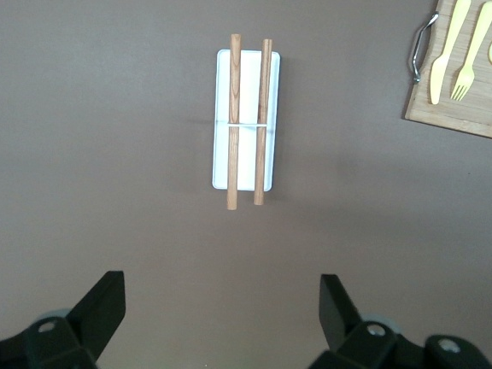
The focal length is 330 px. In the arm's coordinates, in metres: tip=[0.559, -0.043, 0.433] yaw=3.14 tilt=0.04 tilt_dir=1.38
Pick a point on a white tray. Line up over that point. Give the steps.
White tray: pixel (251, 57)
Going straight down, the gripper lands at: (239, 173)
Error right in the picture ≈ 0.024 m
Error up in the picture ≈ 0.189 m
Picture right, in the arm's axes = (cos(yaw), sin(yaw)) = (cos(3.14), sin(3.14)) = (-1.000, 0.002)
Picture up, in the arm's axes = (-sin(yaw), cos(yaw)) = (-0.002, -1.000)
Move = error right * picture right + error up * picture up = 0.024 * (-1.000, 0.002) + 0.189 * (-0.002, -1.000) = (-0.024, -0.189) m
Target = tip + move = (0.559, -0.043) + (-0.024, -0.189) = (0.535, -0.232) m
Length of the move = sqrt((-0.024)^2 + (-0.189)^2) = 0.191 m
Lined up to begin with (within 0.02 m)? 0.191 >= 0.02, so no
